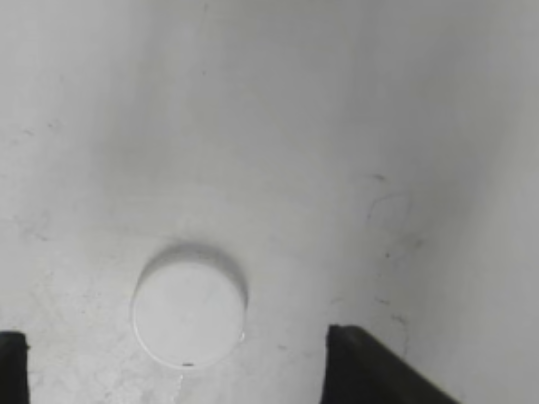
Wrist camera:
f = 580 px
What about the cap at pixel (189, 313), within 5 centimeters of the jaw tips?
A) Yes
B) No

B

